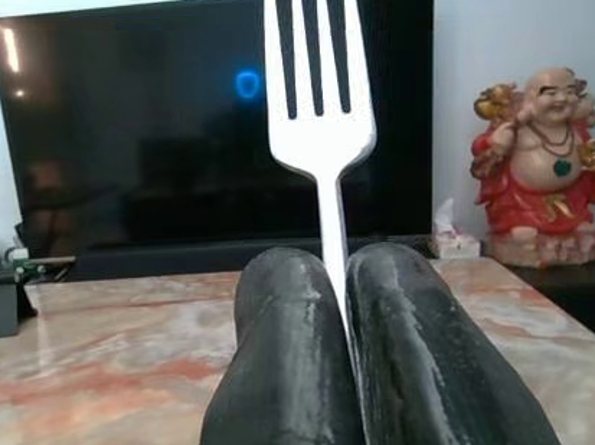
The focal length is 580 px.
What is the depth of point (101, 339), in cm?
68.7
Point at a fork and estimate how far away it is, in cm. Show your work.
Location: (316, 146)
Edge pixels: (272, 154), (373, 143)
Size in pixels = √((373 − 272)² + (154 − 143)²) = 102 px
Real size ≈ 2.2 cm
Distance from the camera = focal length × real size / size in pixels = 580 × 2.2 / 102 = 12.5 cm
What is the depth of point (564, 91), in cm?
131.8
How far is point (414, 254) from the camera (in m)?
0.091
